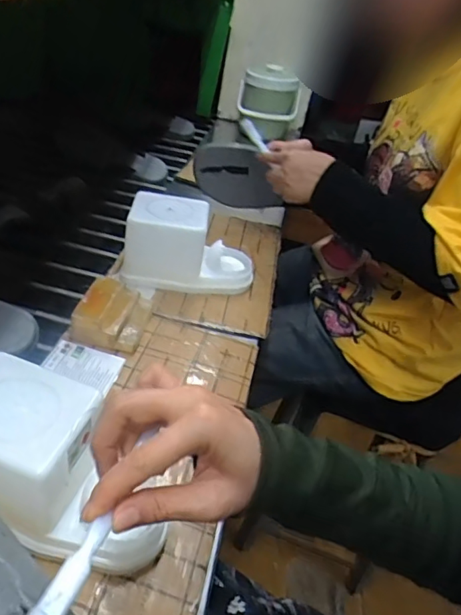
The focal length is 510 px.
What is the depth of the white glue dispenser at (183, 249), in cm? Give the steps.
Endpoints: (121, 264), (253, 265)
Actual span ≈ 19.4 cm
Span in pixels = √((253 − 121)² + (265 − 264)²) = 132 px
Depth = focal length × actual span ÷ span in pixels = 510 × 19.4 ÷ 132 = 75.0 cm
